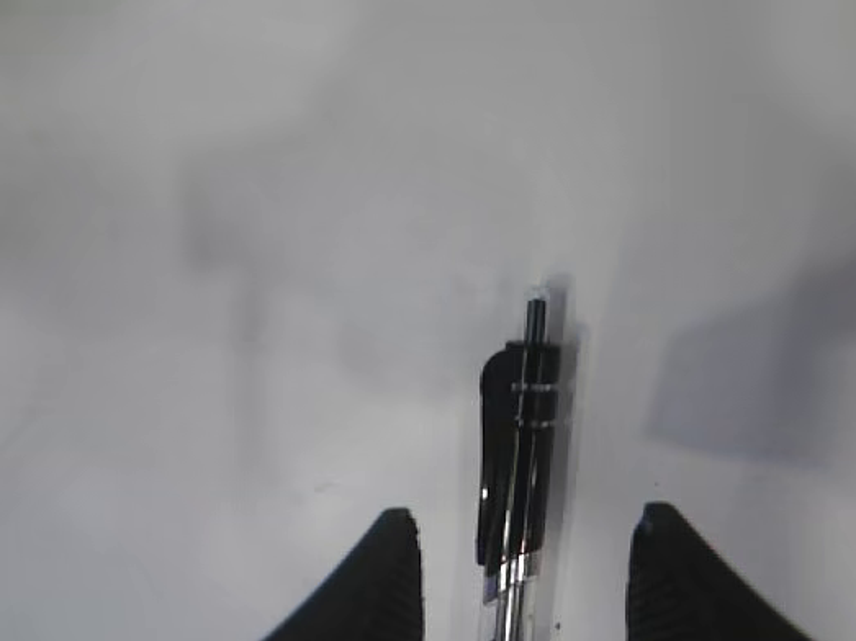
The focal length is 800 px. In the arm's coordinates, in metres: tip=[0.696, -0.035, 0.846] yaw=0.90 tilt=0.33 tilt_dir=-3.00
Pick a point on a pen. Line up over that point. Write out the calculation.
Pen: at (518, 380)
Spot straight below the gripper: (571, 435)
Offset right in the picture ≈ -0.010 m
Offset up in the picture ≈ 0.013 m
Picture right, in the arm's axes = (cos(yaw), sin(yaw)) = (cos(0.90), sin(0.90)) = (0.622, 0.783)
Picture up, in the arm's axes = (-sin(yaw), cos(yaw)) = (-0.783, 0.622)
Move = offset right × picture right + offset up × picture up = -0.010 × (0.622, 0.783) + 0.013 × (-0.783, 0.622) = (-0.016, 0.000) m
Goal = tip + move = (0.696, -0.035) + (-0.016, 0.000) = (0.680, -0.035) m
Length of the move = √((-0.016)² + 0.000²) = 0.016 m
Already lined up (within 0.02 m)? 0.016 < 0.02, so yes
